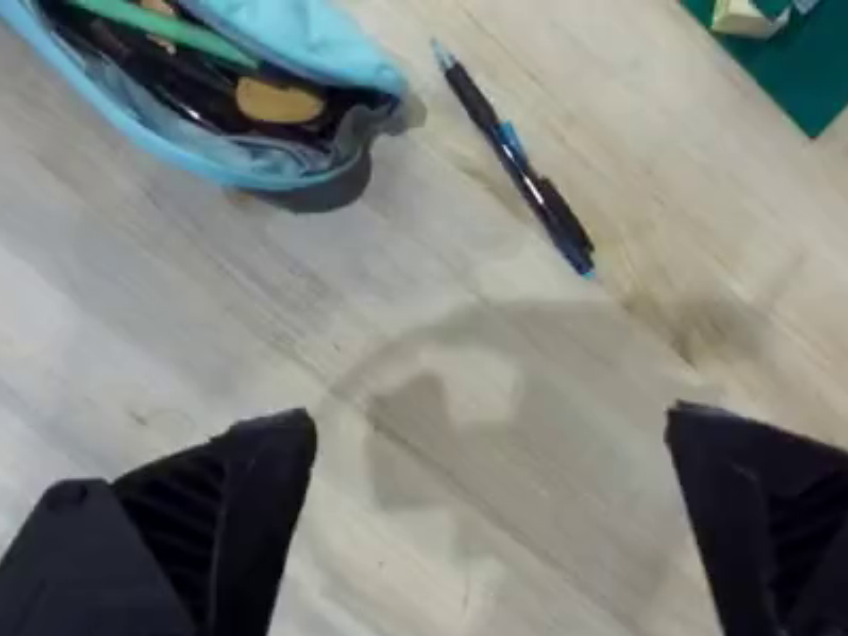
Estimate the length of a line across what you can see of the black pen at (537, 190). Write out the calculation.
True size: about 14.6 cm
Edge pixels: (436, 41), (594, 273)
Size in pixels = sqrt((594 - 436)^2 + (273 - 41)^2) = 281 px
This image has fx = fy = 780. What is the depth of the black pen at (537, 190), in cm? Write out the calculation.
Depth = focal length * true size / size in pixels = 780 * 14.6 / 281 = 40.5 cm
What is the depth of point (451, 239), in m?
0.416
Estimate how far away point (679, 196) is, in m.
0.420
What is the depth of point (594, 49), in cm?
41.1
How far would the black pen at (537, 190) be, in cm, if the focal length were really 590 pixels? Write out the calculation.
Depth = focal length * true size / size in pixels = 590 * 14.6 / 281 = 30.7 cm
